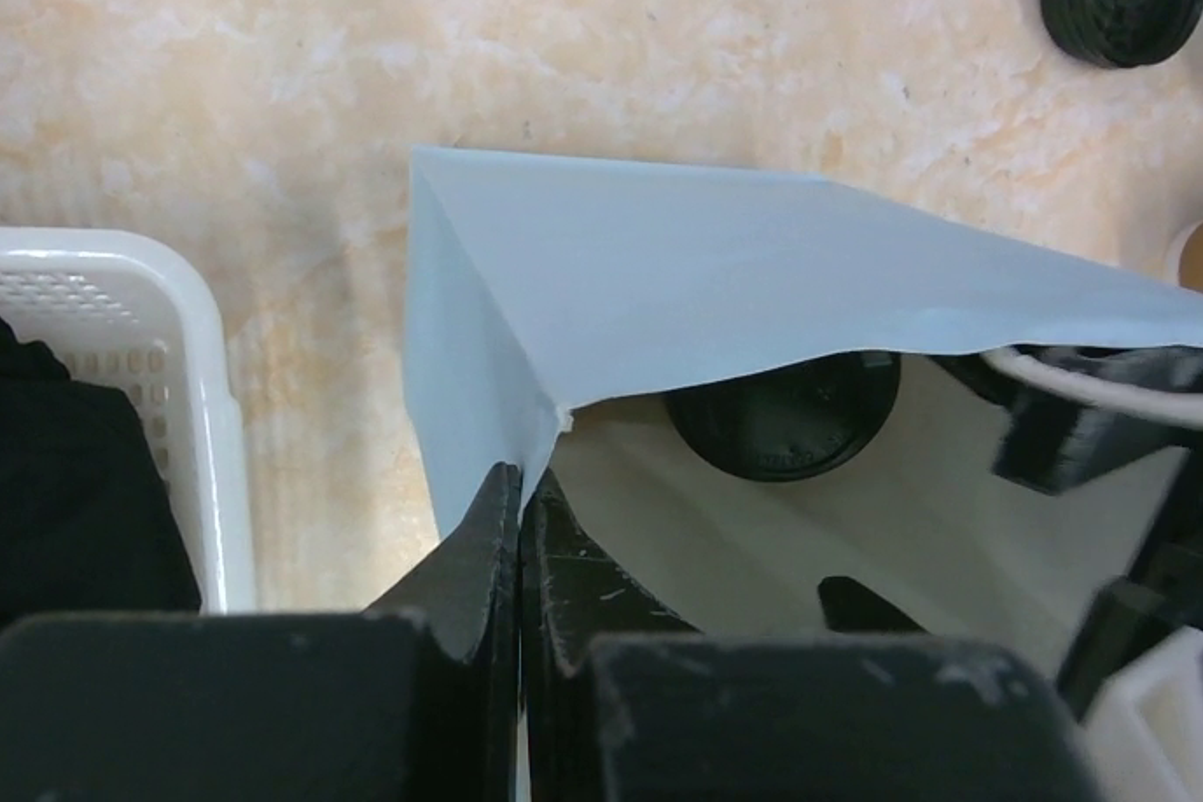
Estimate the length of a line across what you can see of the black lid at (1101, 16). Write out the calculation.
True size ≈ 8.7 cm
Edge pixels: (1043, 16), (1198, 16)
Size in the image = 1198 - 1043 = 155 px
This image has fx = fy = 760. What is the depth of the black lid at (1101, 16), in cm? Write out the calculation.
Distance = focal length · true size / size in the image = 760 · 8.7 / 155 = 42.7 cm
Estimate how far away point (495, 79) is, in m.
0.385
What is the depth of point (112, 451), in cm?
31.3
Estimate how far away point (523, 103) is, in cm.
38.9
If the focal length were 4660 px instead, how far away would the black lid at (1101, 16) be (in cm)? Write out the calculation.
Distance = focal length · true size / size in the image = 4660 · 8.7 / 155 = 261.6 cm
